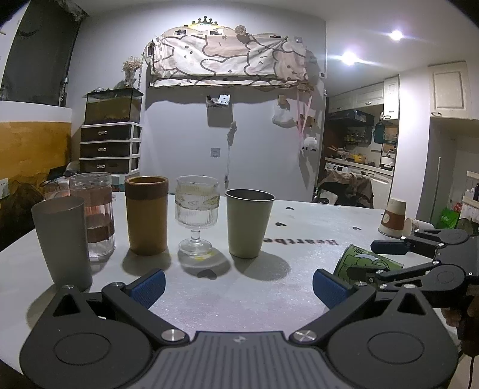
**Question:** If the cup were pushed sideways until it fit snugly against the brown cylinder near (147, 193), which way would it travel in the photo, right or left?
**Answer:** left

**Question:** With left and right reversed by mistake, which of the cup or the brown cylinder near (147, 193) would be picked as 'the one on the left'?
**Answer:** the cup

